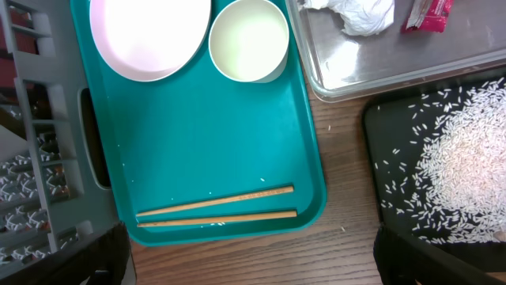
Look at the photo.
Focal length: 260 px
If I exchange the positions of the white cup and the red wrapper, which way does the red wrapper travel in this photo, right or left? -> left
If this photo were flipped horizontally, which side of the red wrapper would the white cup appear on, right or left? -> right
